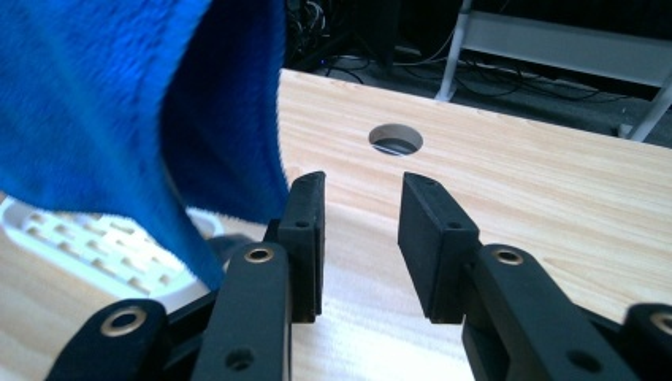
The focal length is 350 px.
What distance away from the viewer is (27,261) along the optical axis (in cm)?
22.8

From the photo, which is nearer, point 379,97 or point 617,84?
point 379,97

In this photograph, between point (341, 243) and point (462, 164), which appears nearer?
point (341, 243)

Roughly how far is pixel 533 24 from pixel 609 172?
124.3 cm

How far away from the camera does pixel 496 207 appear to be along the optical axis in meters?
0.261

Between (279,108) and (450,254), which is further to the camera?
(279,108)

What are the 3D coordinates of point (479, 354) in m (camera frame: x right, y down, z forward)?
(0.029, 0.032, 0.068)

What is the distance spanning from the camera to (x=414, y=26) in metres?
1.799

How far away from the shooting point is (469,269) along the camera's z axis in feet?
0.255

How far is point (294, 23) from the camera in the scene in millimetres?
1569

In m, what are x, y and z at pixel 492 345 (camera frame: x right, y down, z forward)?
(0.032, 0.031, 0.069)

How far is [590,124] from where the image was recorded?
143.6cm

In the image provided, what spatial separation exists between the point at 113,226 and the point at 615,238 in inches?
13.76

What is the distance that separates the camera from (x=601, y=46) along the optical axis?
1.201 meters

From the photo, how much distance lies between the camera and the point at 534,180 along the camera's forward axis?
0.928 feet

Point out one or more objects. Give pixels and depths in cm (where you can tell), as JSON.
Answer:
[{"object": "rack", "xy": [95, 245], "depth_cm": 22.1}, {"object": "towel", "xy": [126, 102]}]

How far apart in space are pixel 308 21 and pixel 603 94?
144.3 cm

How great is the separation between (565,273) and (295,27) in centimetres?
162.0
